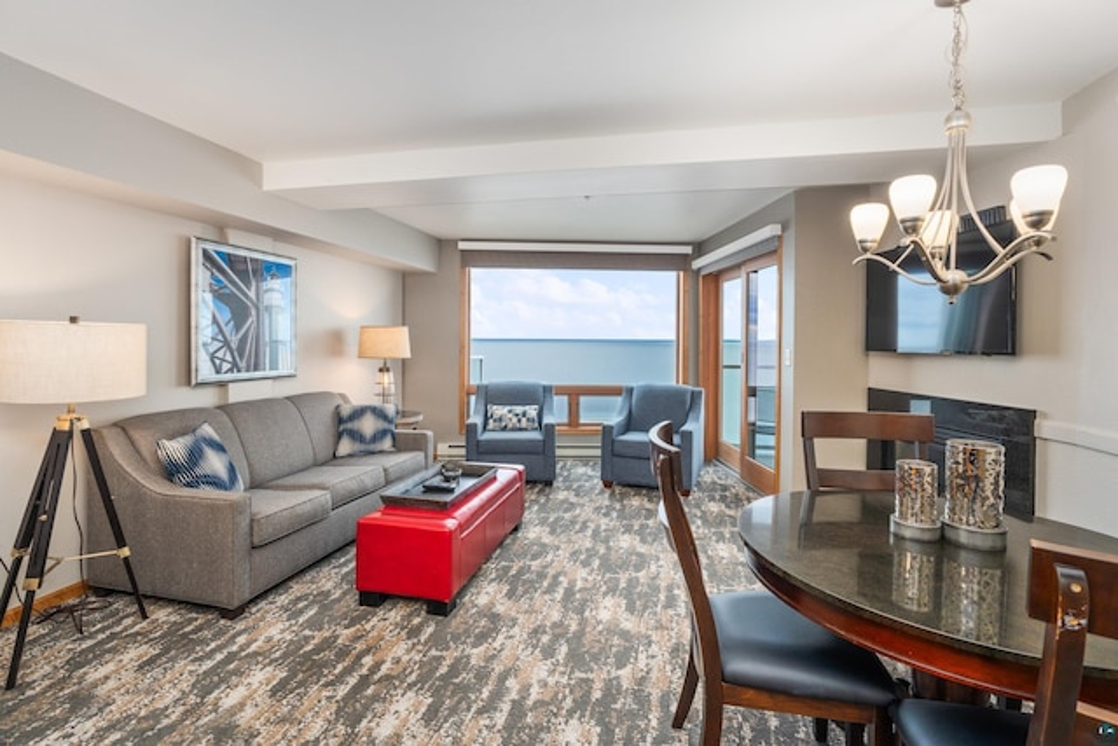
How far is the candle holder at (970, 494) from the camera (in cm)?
146.7
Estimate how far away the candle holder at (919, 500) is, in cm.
153.3
